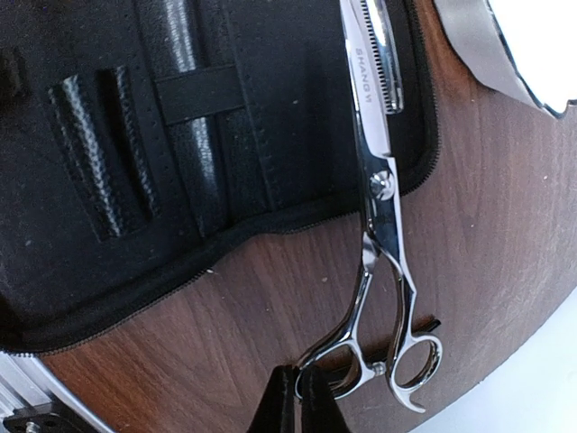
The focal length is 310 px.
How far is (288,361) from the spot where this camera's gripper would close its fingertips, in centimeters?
8.1

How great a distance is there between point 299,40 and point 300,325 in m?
0.14

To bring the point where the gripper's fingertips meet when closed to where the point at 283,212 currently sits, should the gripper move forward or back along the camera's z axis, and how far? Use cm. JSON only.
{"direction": "forward", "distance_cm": 3.1}

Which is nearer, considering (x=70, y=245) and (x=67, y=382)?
(x=70, y=245)

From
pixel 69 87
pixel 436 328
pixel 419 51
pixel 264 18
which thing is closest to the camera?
pixel 69 87

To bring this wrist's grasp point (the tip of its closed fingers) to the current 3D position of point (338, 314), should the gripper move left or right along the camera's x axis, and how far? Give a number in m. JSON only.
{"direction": "right", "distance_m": 0.024}

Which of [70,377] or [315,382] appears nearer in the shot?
[315,382]

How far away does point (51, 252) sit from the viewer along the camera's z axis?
0.08 m

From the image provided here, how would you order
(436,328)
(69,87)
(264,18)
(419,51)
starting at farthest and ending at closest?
(436,328) > (419,51) > (264,18) > (69,87)

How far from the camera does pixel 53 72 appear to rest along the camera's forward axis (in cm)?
6.7

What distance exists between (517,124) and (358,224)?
0.14m

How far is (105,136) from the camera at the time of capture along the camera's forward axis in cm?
8.2

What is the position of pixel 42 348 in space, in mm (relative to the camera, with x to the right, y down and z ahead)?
(-81, 43, 69)

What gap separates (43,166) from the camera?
7.1cm

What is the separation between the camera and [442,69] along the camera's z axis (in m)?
0.14

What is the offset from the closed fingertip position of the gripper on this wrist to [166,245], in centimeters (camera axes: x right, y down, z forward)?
(-4.7, -4.3, 1.2)

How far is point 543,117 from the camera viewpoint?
178 mm

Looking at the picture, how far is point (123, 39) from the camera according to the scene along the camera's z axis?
7.9cm

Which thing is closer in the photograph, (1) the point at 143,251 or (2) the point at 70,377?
(1) the point at 143,251

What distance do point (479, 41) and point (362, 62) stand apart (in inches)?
3.53

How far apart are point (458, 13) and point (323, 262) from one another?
139 mm

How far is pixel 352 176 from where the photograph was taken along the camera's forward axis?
0.13 metres

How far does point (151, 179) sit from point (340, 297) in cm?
11.4

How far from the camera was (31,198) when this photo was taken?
7.0cm

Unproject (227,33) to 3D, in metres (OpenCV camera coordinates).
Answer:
(-0.024, -0.065, 0.096)

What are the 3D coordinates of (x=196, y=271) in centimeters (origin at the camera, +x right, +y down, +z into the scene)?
(-3.6, 2.1, 10.7)

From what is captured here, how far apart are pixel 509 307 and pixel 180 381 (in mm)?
300
